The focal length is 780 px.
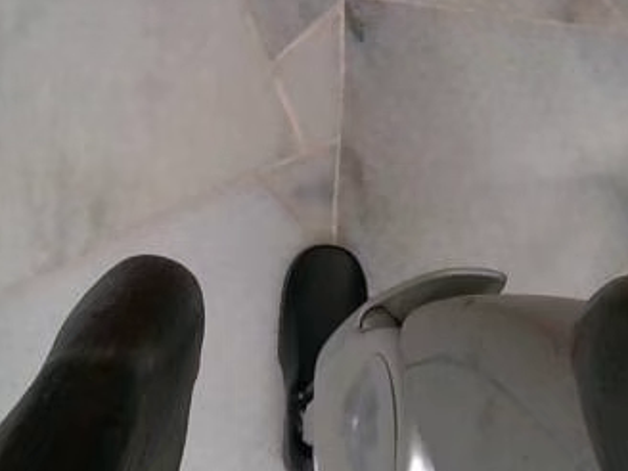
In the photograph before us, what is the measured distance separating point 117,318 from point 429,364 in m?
0.168

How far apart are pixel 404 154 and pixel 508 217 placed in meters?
0.101

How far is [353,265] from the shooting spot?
63.1 centimetres

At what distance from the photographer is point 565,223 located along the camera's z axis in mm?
655

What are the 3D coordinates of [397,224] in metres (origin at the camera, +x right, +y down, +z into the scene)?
(0.068, -0.008, 0.645)

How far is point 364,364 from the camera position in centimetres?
31.9

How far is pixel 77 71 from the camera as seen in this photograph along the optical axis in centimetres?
63.6

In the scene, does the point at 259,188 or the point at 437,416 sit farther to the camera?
the point at 259,188

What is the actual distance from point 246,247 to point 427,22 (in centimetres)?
23.7

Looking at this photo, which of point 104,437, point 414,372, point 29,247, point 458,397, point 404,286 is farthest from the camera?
point 29,247

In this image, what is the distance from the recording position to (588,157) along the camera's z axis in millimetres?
658

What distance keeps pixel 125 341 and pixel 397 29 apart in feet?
1.982

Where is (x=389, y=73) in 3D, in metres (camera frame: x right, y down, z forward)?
(0.062, -0.131, 0.648)

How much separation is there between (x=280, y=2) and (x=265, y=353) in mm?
282

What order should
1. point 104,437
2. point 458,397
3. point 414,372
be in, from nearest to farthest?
point 104,437 < point 458,397 < point 414,372

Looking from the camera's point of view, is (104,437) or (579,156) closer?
(104,437)

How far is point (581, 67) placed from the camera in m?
0.660

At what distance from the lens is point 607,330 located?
0.312ft

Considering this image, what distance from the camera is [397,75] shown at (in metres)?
0.649

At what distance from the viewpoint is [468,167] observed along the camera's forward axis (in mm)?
651

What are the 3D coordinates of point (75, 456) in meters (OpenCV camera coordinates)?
(-0.019, 0.018, 0.062)

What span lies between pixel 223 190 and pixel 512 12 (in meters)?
0.280

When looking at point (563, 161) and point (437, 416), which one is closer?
point (437, 416)
